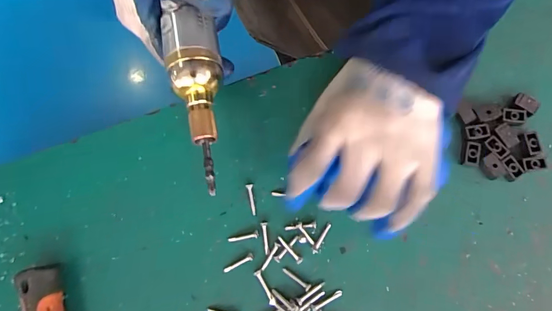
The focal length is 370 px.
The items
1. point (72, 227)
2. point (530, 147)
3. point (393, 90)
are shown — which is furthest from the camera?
point (72, 227)

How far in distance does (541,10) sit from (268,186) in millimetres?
287

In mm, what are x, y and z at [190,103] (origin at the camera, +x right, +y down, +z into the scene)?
(-59, -38, 274)

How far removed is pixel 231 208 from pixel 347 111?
0.14 m

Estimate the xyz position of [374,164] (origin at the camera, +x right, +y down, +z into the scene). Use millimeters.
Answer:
(60, 5, 216)

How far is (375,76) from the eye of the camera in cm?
21.9

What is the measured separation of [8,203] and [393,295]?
0.32 meters

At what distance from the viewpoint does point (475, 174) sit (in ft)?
0.91

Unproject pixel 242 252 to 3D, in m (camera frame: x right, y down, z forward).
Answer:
(-0.024, 0.074, 0.299)

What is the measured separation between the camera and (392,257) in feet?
0.92

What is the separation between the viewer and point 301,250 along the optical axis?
0.957 ft

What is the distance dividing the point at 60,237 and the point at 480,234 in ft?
1.09

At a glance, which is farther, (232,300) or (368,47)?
(232,300)

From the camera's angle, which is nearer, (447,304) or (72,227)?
(447,304)

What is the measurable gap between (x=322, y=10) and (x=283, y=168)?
371 millimetres

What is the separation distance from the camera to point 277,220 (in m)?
0.30

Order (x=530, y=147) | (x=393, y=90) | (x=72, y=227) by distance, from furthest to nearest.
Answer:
(x=72, y=227) → (x=530, y=147) → (x=393, y=90)

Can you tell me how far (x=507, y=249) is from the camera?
265 mm

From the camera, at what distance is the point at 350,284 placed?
28.2 centimetres

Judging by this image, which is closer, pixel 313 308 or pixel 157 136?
pixel 313 308

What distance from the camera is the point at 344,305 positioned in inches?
10.99

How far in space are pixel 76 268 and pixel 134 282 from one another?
4.6 cm

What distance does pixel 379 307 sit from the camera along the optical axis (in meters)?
0.28
